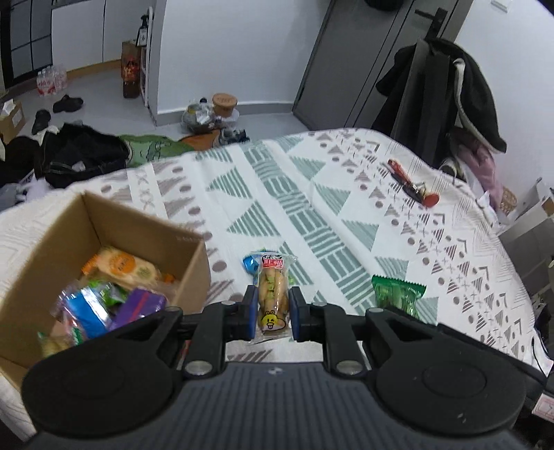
In this picture, how far from the camera is the point at [184, 113]? No need to be exact. Tell me briefly. Answer: The point at [184, 113] has a depth from the camera of 115 cm.
In this picture, how far from the camera is the point at [260, 91]? No need to be exact. Tell me briefly. Answer: The point at [260, 91] has a depth from the camera of 139 cm.
In this picture, how far from the camera is the point at [331, 69]? No need to be exact. Tell me briefly. Answer: The point at [331, 69] has a depth from the camera of 126 cm.
In this picture, how far from the camera is the point at [116, 379]? No need to be exact. Tell me briefly. Answer: The point at [116, 379] has a depth from the camera of 5 cm.
In this picture, how far from the camera is the point at [64, 293]? No need to be exact. Tell me briefly. Answer: The point at [64, 293] has a depth from the camera of 21 cm.
